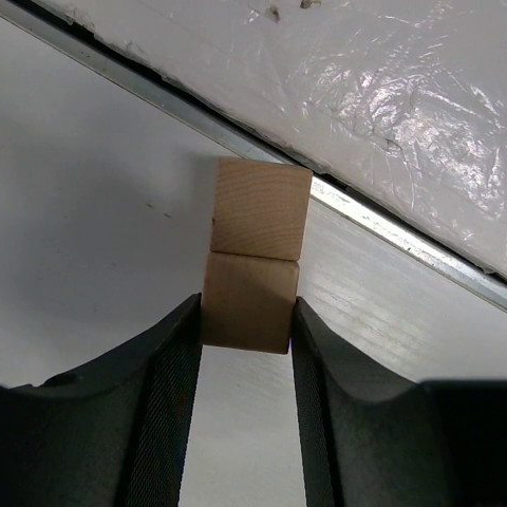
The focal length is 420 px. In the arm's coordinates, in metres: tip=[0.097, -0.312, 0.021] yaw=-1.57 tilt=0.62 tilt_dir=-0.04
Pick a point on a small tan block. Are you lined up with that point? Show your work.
Small tan block: at (248, 296)
Going straight down, the gripper lands at: (246, 305)
Error right in the image ≈ 0.001 m
Error up in the image ≈ 0.009 m
Image right, in the arm's axes = (cos(yaw), sin(yaw)) = (cos(-1.57), sin(-1.57)) = (0.001, -1.000)
Image up, in the arm's axes = (-sin(yaw), cos(yaw)) = (1.000, 0.001)
Move = error right · image right + error up · image up = 0.001 · (0.001, -1.000) + 0.009 · (1.000, 0.001) = (0.009, -0.001) m
New position = tip + move = (0.097, -0.312) + (0.009, -0.001) = (0.106, -0.313) m
Length of the move = √(0.009² + (-0.001)²) = 0.009 m
Lined up (within 0.02 m)? 0.009 < 0.02, so yes
